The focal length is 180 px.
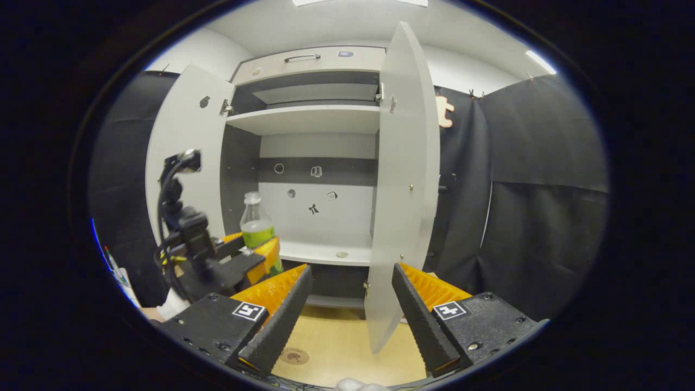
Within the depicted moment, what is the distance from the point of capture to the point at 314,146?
64.2cm

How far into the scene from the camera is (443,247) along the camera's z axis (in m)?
0.99

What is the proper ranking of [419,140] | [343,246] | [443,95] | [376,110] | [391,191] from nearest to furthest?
[419,140], [391,191], [376,110], [343,246], [443,95]

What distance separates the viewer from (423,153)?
0.543ft

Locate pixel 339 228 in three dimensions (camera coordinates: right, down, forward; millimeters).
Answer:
(-33, 132, 696)

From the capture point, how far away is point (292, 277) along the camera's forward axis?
123 mm

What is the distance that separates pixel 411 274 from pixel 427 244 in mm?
60

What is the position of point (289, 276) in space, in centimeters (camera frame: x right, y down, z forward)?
(-4.7, 7.1, 12.3)

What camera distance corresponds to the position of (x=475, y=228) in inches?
36.58

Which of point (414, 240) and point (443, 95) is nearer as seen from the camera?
point (414, 240)

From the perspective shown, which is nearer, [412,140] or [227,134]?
[412,140]

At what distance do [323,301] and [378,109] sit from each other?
748mm

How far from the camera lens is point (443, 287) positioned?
0.298 ft

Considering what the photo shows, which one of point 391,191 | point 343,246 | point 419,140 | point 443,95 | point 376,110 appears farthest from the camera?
point 443,95

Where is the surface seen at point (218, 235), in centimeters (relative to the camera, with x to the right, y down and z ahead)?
(-41.5, 13.0, 43.3)

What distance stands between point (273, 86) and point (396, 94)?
0.48 meters

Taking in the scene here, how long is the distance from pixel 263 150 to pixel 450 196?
1.05 metres

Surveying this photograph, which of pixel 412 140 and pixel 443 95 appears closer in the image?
pixel 412 140

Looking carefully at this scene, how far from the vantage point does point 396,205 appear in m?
0.27

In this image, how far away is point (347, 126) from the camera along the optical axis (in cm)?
54.5

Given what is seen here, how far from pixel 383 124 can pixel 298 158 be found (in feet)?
1.31

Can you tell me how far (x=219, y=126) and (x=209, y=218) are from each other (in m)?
0.32

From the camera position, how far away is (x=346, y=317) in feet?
1.79
